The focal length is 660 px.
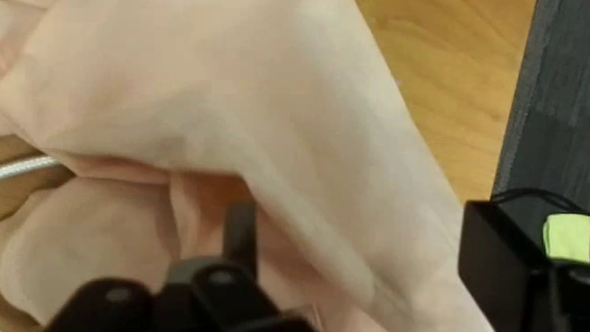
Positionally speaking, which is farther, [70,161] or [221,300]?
[70,161]

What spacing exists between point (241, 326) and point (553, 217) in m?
1.898

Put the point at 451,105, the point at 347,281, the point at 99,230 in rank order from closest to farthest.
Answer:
the point at 347,281, the point at 99,230, the point at 451,105

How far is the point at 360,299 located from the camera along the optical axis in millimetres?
230

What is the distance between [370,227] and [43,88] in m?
0.133

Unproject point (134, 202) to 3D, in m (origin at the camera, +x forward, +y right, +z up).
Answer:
(0.259, -0.064, -0.015)

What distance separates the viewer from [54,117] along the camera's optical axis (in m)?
0.243

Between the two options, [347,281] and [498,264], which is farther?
[347,281]

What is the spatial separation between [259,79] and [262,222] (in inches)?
2.33

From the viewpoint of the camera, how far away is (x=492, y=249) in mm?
156

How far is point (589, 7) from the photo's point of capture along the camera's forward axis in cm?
183.1

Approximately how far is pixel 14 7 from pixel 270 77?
4.16 inches

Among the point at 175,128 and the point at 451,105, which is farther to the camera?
the point at 451,105

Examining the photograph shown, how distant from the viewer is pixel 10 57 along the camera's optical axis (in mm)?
244

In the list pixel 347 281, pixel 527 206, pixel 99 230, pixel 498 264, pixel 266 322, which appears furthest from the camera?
pixel 527 206

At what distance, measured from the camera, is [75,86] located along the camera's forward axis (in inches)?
9.70

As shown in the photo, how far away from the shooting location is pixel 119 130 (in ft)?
0.785

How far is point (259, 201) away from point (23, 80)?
10.0cm

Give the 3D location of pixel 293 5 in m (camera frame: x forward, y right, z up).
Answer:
(0.283, -0.001, 0.069)

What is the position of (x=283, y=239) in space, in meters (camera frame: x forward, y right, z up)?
(0.236, -0.004, -0.026)

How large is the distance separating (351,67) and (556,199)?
5.687ft

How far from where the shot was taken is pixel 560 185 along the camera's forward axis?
6.131 ft

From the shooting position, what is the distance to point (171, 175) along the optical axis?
24.9 cm
